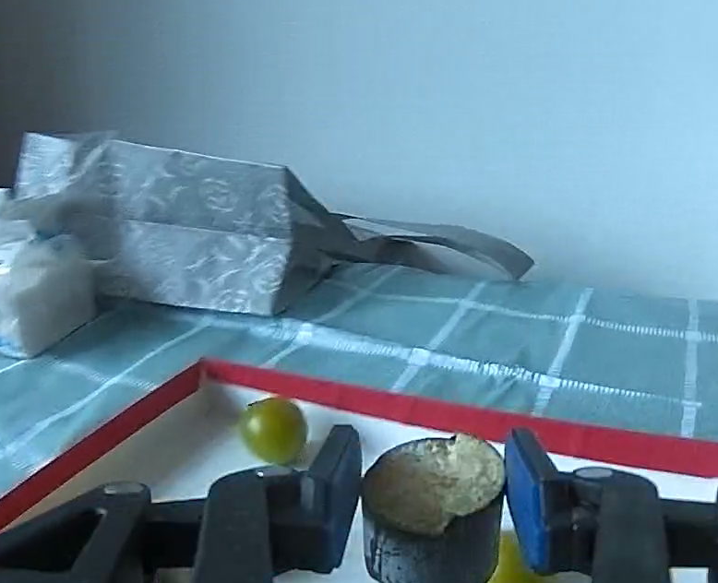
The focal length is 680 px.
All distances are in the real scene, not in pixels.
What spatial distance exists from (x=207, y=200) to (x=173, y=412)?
0.681 ft

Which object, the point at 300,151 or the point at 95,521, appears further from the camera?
the point at 300,151

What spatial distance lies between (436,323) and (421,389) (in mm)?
100

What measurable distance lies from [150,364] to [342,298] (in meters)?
0.174

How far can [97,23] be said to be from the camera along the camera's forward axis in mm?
906

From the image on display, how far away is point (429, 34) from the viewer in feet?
2.355

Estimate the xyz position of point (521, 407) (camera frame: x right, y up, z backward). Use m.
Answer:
(0.097, -0.070, -0.403)

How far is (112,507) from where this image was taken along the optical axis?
0.280 feet

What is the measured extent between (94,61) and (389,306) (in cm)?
66.6

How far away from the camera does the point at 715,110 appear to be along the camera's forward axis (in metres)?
0.610

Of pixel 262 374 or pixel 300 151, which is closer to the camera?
pixel 262 374

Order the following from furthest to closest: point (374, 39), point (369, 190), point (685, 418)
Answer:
point (369, 190)
point (374, 39)
point (685, 418)

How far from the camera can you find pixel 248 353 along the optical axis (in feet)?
1.582

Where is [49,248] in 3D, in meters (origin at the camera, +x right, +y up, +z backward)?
(-0.242, 0.032, -0.497)

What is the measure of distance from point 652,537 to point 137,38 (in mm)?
961

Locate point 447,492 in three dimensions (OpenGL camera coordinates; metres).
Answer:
(0.015, -0.035, -0.116)

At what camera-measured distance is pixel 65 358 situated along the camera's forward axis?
48.4 centimetres

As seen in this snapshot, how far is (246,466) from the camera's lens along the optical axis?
0.356 m

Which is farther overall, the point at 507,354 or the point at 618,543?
the point at 507,354

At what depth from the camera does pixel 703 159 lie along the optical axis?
632mm

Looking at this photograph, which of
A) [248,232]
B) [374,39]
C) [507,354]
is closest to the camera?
[507,354]

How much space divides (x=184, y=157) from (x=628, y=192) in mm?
449

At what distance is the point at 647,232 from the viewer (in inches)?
26.95
